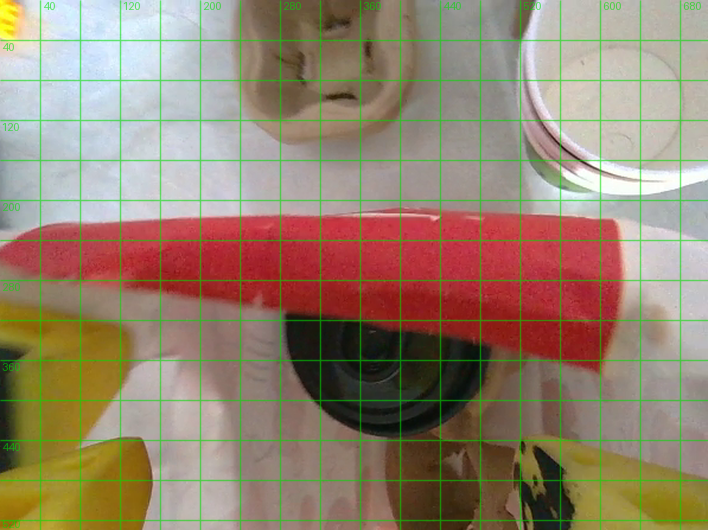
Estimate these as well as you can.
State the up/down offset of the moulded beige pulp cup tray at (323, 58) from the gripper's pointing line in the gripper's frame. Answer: up: 0.072 meters
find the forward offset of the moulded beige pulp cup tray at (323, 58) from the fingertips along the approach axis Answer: about 0.272 meters
